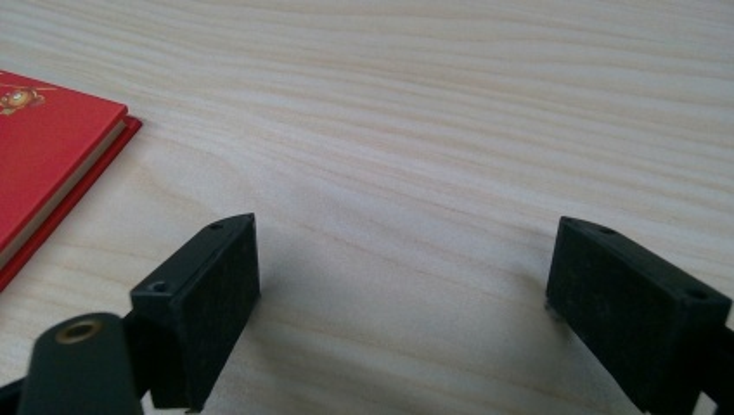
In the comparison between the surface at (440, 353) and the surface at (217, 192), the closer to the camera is the surface at (440, 353).
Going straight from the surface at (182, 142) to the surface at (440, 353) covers 0.105 metres.
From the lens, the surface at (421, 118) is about 0.132 metres away.
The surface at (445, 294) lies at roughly 0.102 metres from the camera.
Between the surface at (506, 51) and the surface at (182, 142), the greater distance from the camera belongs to the surface at (506, 51).
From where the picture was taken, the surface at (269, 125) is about 0.131 metres away.
